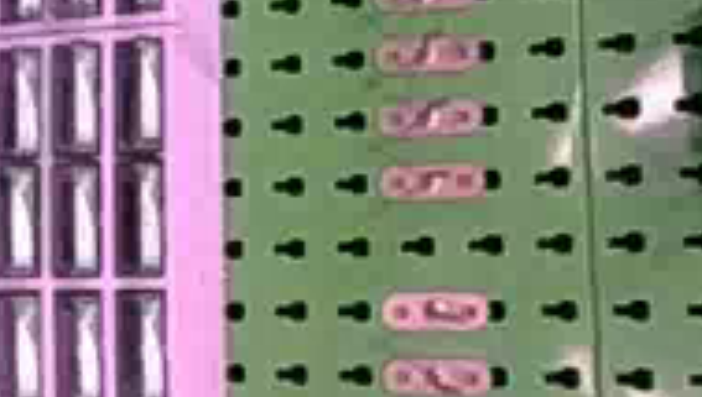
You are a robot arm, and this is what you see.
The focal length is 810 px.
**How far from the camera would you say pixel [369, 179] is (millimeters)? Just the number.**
643

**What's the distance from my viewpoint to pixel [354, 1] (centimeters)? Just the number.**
67.2

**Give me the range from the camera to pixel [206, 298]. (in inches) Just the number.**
22.6

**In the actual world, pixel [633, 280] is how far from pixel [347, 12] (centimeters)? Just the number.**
29.5

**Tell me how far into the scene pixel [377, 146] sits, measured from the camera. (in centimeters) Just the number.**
64.6

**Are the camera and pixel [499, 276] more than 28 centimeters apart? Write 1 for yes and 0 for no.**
1

